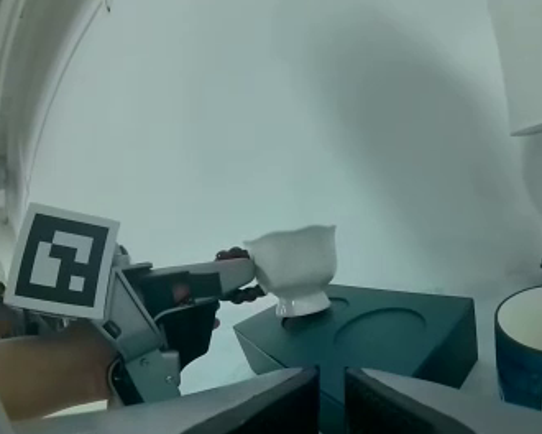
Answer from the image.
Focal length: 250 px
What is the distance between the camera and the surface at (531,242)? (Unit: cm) 23.4
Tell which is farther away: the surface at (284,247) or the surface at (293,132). surface at (293,132)
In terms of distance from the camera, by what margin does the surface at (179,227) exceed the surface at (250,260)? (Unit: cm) 44.9
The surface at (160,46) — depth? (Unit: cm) 63.9
